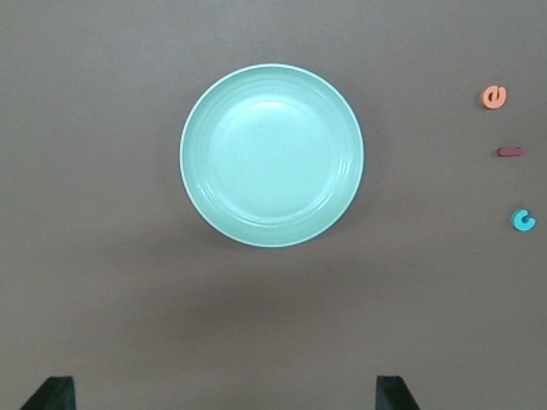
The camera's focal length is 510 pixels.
Question: depth of the point at [170, 250]
Answer in cm. A rough figure will do.
Answer: Around 59cm.

Question: How far away from the viewer does the point at [492, 387] sit, in cm? A rough figure will do.
Answer: Around 64cm.

Question: Find the depth of the point at [75, 271]. Answer in cm. A rough figure will do.
Answer: Around 59cm.

Question: Determine whether the point at [505, 176] is positioned at a distance of less than 100cm from the camera. Yes or no?
Answer: Yes.

Question: If I drew a straight line from the point at [505, 176] to the point at [170, 250], how long would it be, in cm? A rough figure will do.
Answer: Around 39cm.

Question: What depth would a depth sensor at the camera report for the point at [516, 124], in cm? A rough figure will do.
Answer: Around 58cm.

Question: How far off is the point at [113, 273] from whoever took this picture, in cm? A rough figure will do.
Answer: Around 59cm.

